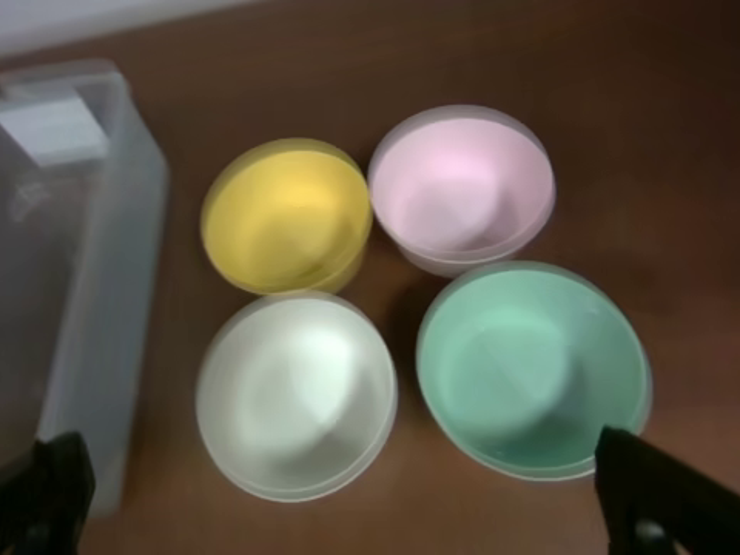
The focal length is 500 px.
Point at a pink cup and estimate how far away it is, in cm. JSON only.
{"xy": [461, 170], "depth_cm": 38.5}
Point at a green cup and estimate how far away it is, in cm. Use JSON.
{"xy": [532, 361], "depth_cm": 31.7}
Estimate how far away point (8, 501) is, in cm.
7.2
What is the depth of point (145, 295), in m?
0.377
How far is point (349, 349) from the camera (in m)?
0.337
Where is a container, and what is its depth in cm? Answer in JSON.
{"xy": [296, 395], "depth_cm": 33.6}
